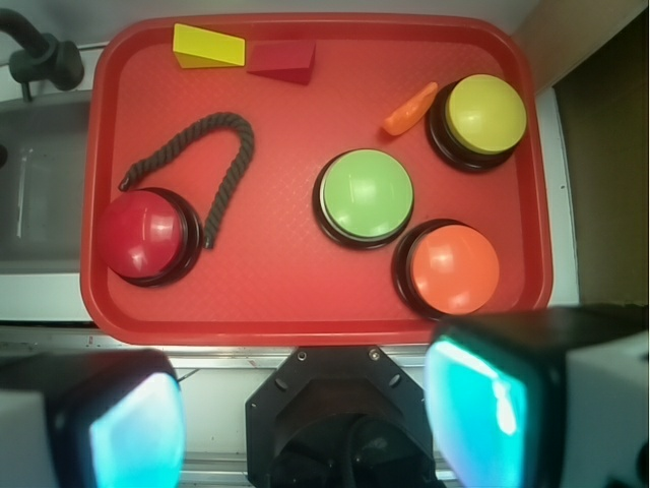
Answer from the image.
Looking at point (434, 251) and point (188, 69), the camera sits closer to point (434, 251).
Point (528, 88) lies at roughly 29 centimetres from the camera.
As the crow flies, point (516, 54) to point (528, 88) is 4 centimetres.
Along the camera's viewing axis, point (516, 54) is 30 centimetres out.
The picture puts point (187, 256) at a depth of 27 centimetres.
Point (167, 142) sits 29 centimetres from the camera.
